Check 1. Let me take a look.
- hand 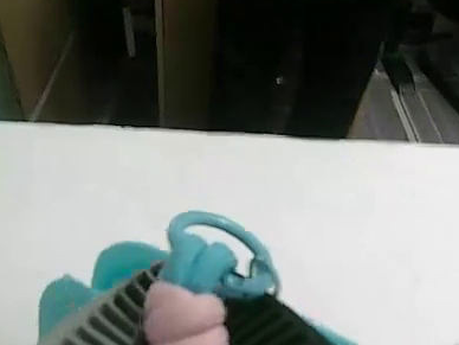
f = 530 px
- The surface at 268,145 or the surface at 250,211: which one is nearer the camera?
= surface at 250,211
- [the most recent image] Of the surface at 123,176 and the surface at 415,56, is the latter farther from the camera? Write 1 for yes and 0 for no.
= 1
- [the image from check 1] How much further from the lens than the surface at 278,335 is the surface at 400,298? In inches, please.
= 11.5
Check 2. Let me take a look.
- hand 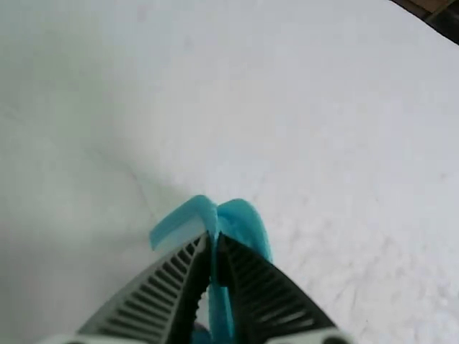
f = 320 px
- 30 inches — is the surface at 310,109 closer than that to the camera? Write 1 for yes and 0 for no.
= 1
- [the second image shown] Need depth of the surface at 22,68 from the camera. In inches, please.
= 11.5
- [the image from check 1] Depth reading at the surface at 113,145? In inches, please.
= 19.7
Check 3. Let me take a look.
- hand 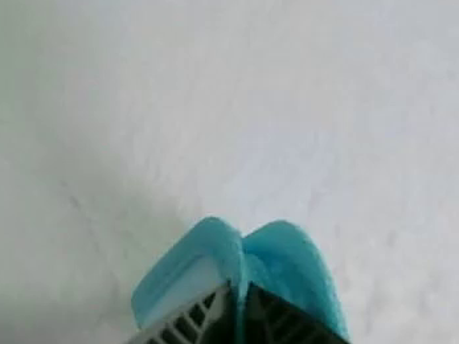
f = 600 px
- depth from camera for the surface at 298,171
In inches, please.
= 12.2
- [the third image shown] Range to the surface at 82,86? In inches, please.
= 12.1
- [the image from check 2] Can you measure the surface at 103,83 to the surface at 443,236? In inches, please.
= 14.4
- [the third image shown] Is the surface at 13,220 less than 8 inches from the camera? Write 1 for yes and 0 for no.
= 0
